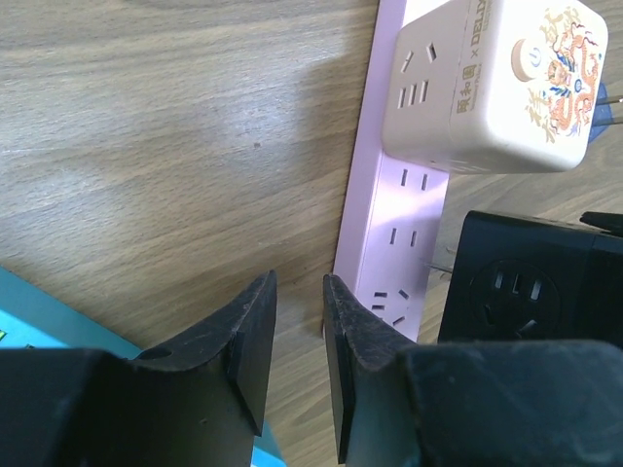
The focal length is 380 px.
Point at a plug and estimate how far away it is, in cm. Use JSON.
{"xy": [494, 83], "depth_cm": 11.4}
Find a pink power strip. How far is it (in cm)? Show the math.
Location: (394, 197)
Opposite edges: (353, 158), (448, 174)
Size in pixels = √((448 − 353)² + (174 − 158)²) = 96 px
True size ≈ 4.8 cm
Depth = focal length × true size / size in pixels = 380 × 4.8 / 96 = 19.0 cm
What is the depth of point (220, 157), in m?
0.170
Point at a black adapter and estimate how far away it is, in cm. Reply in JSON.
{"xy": [532, 277], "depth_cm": 13.2}
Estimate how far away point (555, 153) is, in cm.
12.9
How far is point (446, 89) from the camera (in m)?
0.128
